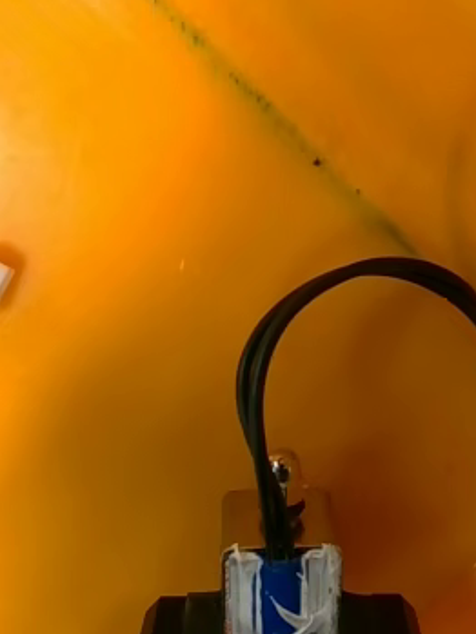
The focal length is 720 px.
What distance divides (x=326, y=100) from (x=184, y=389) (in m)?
0.044

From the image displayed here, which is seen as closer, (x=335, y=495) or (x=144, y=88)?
(x=144, y=88)

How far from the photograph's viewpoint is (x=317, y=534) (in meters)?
0.097

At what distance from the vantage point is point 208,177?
93 mm

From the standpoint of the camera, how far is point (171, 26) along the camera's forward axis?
86mm

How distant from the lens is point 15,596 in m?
0.110

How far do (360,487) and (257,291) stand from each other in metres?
0.036

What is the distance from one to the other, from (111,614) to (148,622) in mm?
20

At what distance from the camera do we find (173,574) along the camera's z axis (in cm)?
11.2

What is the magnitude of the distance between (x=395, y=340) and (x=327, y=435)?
17 mm

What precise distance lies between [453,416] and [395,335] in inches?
0.66

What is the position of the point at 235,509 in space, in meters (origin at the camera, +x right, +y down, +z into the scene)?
(0.000, 0.027, 0.104)

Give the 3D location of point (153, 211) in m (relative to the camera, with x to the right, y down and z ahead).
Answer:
(-0.011, -0.014, 0.093)

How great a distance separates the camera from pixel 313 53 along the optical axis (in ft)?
0.288

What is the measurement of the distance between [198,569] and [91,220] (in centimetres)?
5.6

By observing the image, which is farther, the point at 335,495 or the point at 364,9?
the point at 335,495

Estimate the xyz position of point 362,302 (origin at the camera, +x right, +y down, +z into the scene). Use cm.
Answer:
(1.8, -0.2, 10.0)

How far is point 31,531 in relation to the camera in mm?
107

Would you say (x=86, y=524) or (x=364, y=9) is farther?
(x=86, y=524)

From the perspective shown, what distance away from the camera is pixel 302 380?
0.103m

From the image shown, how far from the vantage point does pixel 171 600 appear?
98mm
